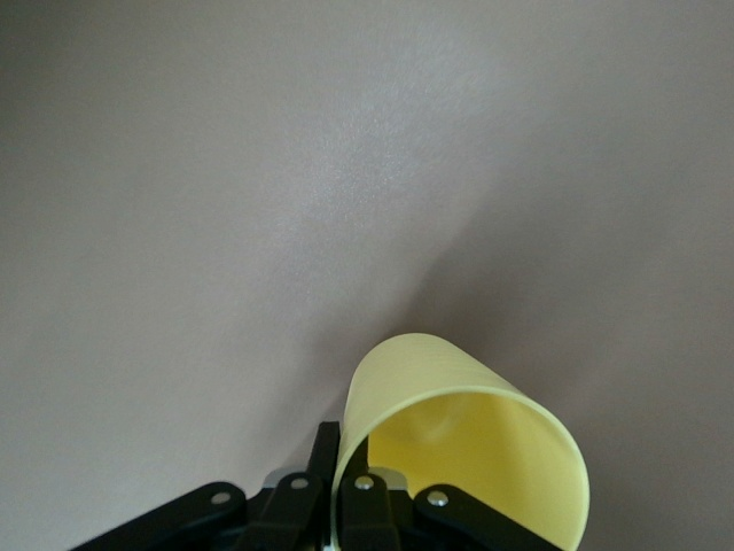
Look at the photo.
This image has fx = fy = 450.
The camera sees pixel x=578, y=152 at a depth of 0.220 meters.
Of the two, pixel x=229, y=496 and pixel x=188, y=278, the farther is pixel x=188, y=278.
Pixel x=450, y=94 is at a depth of 0.219 meters.
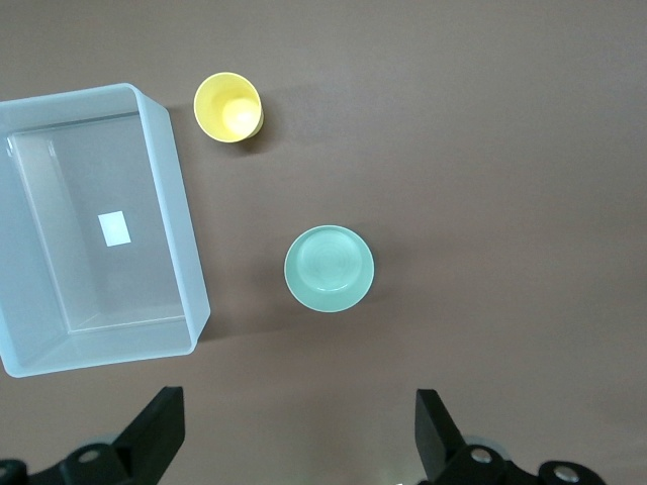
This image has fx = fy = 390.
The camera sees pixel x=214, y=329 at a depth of 0.587 meters.
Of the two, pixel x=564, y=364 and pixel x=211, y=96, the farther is pixel x=564, y=364.
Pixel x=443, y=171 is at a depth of 0.541 meters.
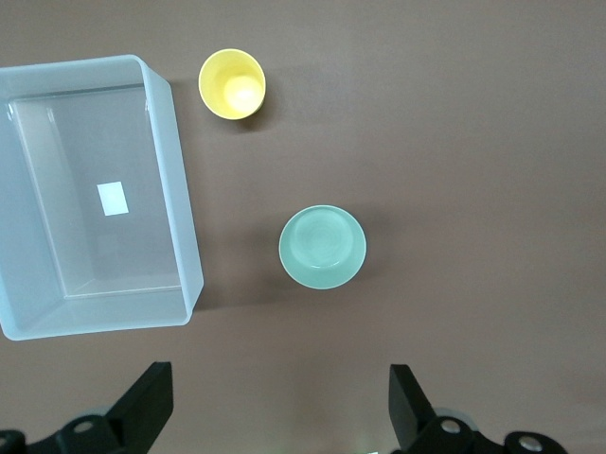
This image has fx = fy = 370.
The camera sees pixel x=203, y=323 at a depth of 0.578 meters.
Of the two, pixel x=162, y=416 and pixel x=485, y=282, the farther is pixel x=485, y=282.
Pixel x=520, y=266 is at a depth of 0.559 meters.
